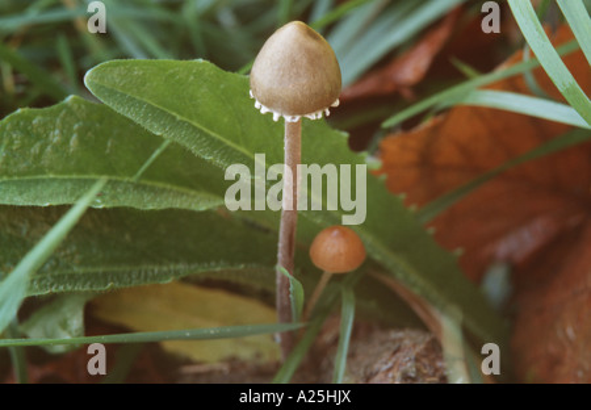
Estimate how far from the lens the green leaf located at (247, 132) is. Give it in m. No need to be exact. 0.27
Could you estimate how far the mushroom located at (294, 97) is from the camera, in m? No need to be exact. 0.23
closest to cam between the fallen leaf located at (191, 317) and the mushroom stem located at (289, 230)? mushroom stem
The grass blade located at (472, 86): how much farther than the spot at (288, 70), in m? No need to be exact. 0.06
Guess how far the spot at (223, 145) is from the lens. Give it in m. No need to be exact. 0.27
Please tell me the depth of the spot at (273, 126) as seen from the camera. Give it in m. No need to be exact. 0.27
